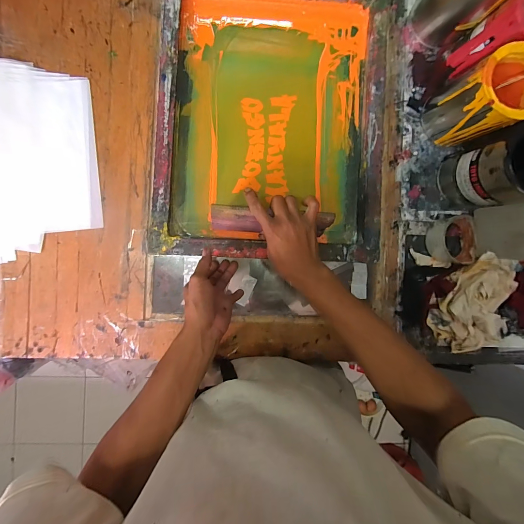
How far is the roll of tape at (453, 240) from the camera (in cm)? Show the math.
Opposite edges: (424, 239), (475, 239)
Physical size ≈ 9.5 cm
Apparent size = 475 − 424 = 51 px
Focal length ≈ 290 px
Depth = focal length × physical size / apparent size = 290 × 9.5 / 51 = 54.0 cm
